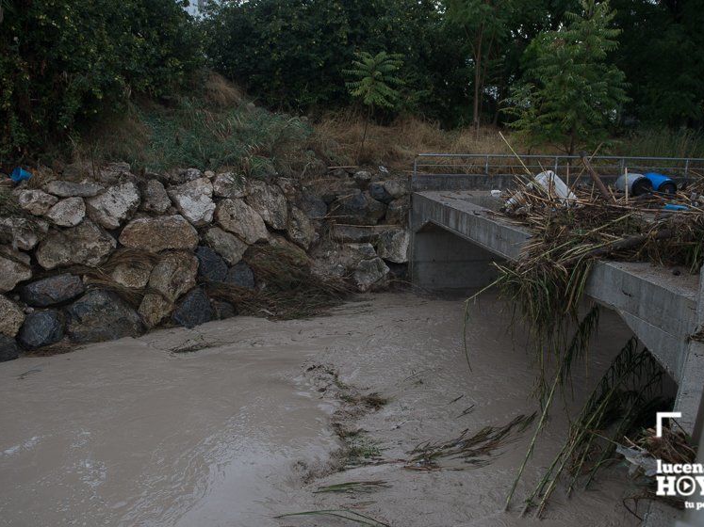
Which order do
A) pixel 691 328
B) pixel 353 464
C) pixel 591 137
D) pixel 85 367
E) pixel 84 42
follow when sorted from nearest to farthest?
1. pixel 691 328
2. pixel 353 464
3. pixel 85 367
4. pixel 84 42
5. pixel 591 137

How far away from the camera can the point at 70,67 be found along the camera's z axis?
10.8 meters

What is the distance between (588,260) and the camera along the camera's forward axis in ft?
21.1

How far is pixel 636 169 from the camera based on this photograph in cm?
1384

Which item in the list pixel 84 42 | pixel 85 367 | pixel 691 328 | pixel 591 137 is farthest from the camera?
pixel 591 137

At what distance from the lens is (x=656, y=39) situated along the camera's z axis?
15575mm

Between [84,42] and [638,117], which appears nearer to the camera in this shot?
[84,42]

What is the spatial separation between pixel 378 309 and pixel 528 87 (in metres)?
5.84

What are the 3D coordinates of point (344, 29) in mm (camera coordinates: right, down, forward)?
(-182, -5723, 14835)

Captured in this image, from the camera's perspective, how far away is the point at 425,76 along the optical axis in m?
16.4

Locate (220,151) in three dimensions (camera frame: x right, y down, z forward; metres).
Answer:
(-2.59, -2.21, 11.96)

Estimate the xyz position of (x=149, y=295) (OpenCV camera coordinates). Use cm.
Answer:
(-350, 55, 1057)

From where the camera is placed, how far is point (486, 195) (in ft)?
40.6

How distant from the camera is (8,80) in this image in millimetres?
10073

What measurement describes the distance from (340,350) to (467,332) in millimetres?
2308

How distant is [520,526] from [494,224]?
4674 millimetres

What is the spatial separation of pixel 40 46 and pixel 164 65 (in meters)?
3.09

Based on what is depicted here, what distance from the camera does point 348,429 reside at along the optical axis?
742 centimetres

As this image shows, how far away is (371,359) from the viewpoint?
9472mm

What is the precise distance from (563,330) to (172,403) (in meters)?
4.92

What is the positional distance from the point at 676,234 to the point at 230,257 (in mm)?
7653

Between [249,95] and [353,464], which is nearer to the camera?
[353,464]

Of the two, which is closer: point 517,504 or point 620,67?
point 517,504
